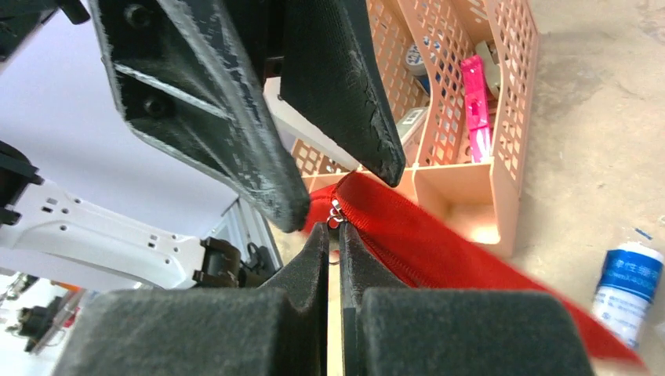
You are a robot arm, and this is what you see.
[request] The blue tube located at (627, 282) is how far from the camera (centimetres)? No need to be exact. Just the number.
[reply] 26
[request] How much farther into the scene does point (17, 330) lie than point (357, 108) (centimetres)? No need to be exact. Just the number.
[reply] 114
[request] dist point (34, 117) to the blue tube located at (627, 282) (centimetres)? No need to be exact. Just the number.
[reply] 80
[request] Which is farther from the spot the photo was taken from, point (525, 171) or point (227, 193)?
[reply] point (227, 193)
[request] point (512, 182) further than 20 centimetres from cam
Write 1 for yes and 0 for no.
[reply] 1
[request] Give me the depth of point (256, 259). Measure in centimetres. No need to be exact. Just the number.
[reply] 61
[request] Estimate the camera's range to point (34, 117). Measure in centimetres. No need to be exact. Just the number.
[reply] 55
